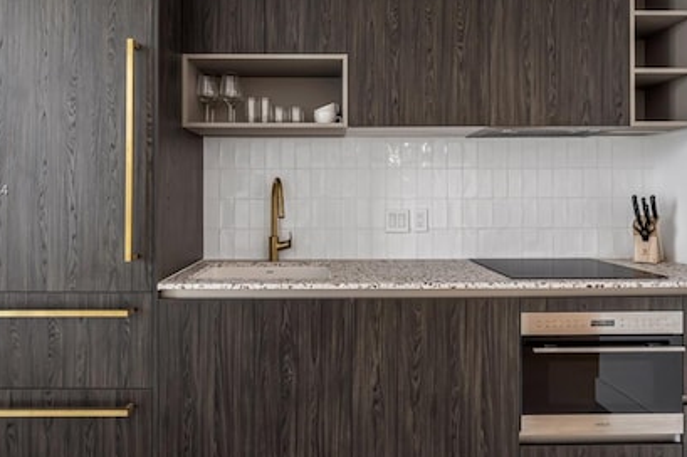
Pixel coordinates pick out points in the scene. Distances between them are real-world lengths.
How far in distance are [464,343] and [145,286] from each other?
1131 millimetres

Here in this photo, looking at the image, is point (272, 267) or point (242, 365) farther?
point (272, 267)

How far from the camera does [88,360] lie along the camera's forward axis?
7.32 feet

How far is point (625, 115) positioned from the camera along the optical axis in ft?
8.49

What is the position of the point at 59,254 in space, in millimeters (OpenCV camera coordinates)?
(-976, 88, 2209)

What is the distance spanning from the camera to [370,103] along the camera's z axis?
2548 millimetres

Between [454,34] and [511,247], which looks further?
[511,247]

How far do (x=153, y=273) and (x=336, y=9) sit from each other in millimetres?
1230

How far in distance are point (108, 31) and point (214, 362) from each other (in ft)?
3.94

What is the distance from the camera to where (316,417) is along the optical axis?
7.57 feet

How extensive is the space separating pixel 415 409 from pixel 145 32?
5.29 ft

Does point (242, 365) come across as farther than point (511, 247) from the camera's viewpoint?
No

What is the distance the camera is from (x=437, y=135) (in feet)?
9.46

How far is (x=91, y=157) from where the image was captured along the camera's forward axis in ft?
7.19

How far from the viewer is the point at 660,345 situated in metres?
2.31

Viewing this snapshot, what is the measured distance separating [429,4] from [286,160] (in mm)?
941

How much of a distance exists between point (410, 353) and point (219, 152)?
1.30 meters

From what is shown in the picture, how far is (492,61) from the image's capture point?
2.55 metres

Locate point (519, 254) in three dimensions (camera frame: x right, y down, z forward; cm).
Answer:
(81, 12, 301)

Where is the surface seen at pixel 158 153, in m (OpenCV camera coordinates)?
(-0.64, -0.26, 2.22)

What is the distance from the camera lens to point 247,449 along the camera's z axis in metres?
2.30
